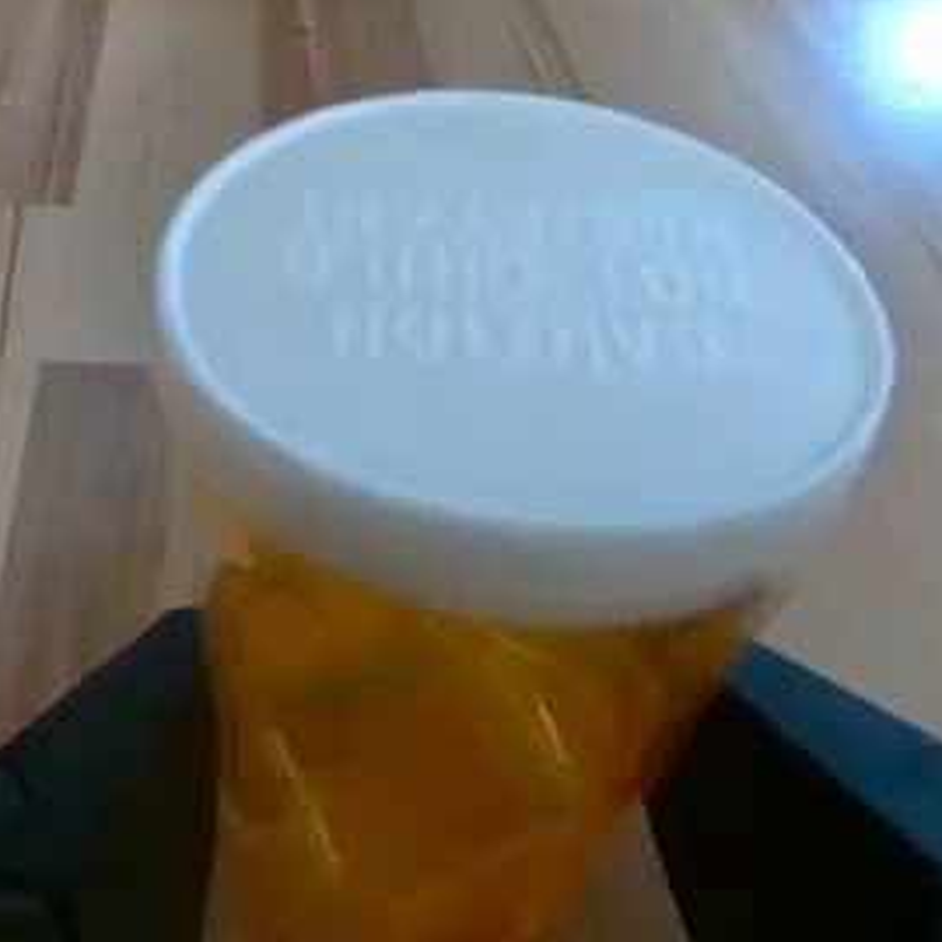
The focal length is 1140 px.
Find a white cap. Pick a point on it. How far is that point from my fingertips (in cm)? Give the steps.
Where the fingertips would meet: at (437, 652), depth ≈ 10.9 cm
White cap: at (527, 379), depth ≈ 6.6 cm
Ahead = object depth − fingertip depth = 6.6 − 10.9 = -4.3 cm
Right of the fingertips ≈ 0.1 cm
Down from the fingertips ≈ -2.3 cm
Total distance = √(ahead² + right² + down²) = √((-4.3)² + 0.1² + (-2.3)²) = 4.9 cm
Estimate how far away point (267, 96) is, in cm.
21.6
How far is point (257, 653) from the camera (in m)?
0.078
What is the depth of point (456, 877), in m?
0.089
